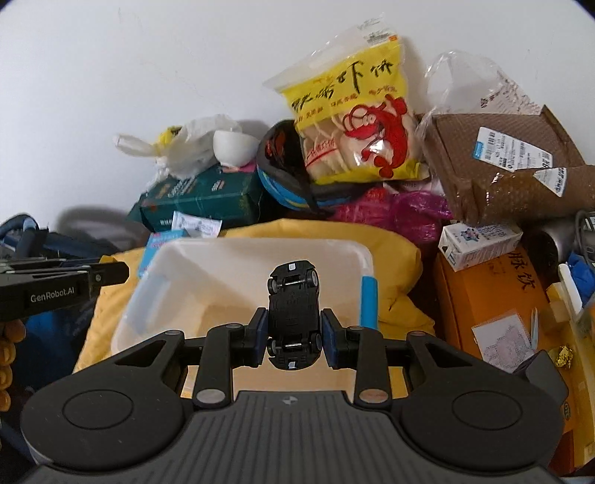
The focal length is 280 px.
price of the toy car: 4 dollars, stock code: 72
Input: Which one is more in the foreground, the yellow cloth near (394, 257) or the orange box near (494, 302)?
Output: Comparing how far the yellow cloth near (394, 257) and the orange box near (494, 302) are from the camera, the nearer is the orange box.
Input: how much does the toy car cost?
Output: the toy car costs 4 dollars.
Input: Which sits closer to the camera, the surface at (476, 156) or the black toy car near (293, 313), in this frame?
Output: For the surface at (476, 156) versus the black toy car near (293, 313), closer to the camera is the black toy car near (293, 313).
Input: How far away from the viewer does the small white carton near (480, 245) sit?
Output: From the viewpoint of this photo, the small white carton near (480, 245) is 28.1 cm away.
Input: Please report the distance between the lens and the surface at (226, 253).
Output: The image puts the surface at (226, 253) at a depth of 34.4 cm.
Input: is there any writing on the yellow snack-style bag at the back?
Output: yes, there is
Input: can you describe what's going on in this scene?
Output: a black gripper is holding a small black toy car above an open translucent tub that sits on yellow cloth. behind and around it is a clutter of boxes, bags and packages piled up against a plain white wall.
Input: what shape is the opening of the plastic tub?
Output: a rounded rectangle
